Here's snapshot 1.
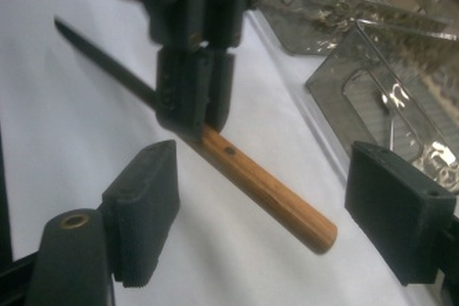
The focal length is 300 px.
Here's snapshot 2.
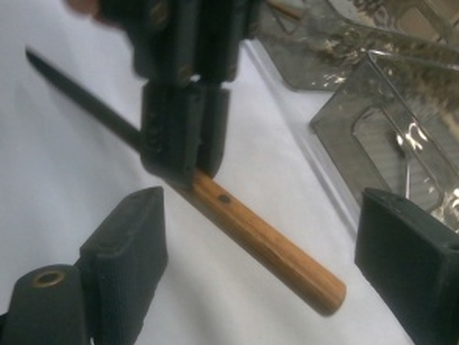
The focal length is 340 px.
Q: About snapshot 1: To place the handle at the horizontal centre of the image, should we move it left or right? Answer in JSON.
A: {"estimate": "left"}
